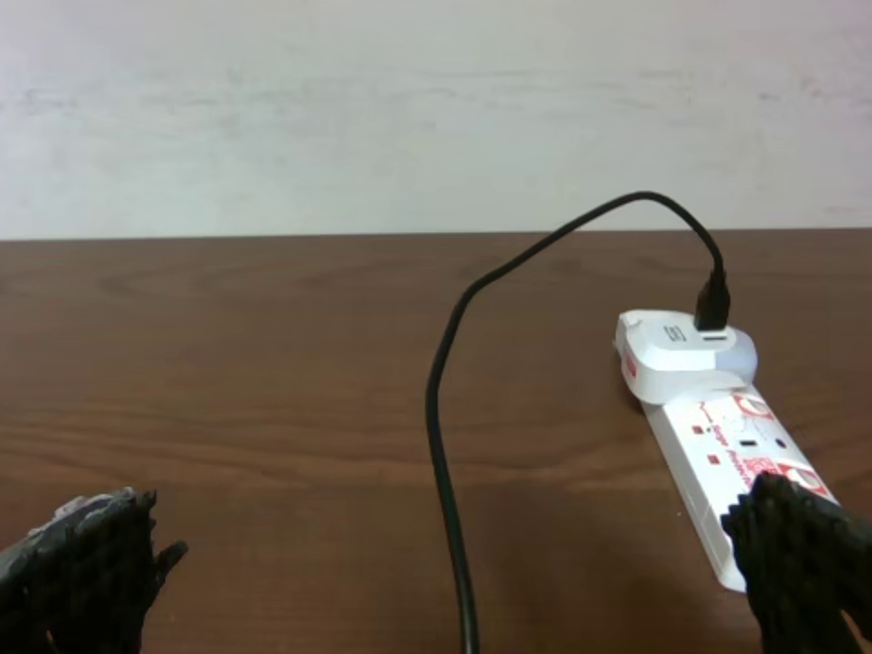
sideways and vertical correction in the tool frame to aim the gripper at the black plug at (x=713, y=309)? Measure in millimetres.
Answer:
Right by 159 millimetres and down by 60 millimetres.
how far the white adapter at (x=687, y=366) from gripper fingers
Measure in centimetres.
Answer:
27.4 centimetres.
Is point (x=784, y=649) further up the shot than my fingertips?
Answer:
No.
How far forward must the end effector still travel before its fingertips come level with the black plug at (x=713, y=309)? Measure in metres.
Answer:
0.236 metres.
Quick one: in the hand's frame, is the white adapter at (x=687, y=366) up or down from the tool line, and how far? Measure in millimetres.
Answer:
Down by 86 millimetres.
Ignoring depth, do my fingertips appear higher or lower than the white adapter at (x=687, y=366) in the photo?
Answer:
Lower.
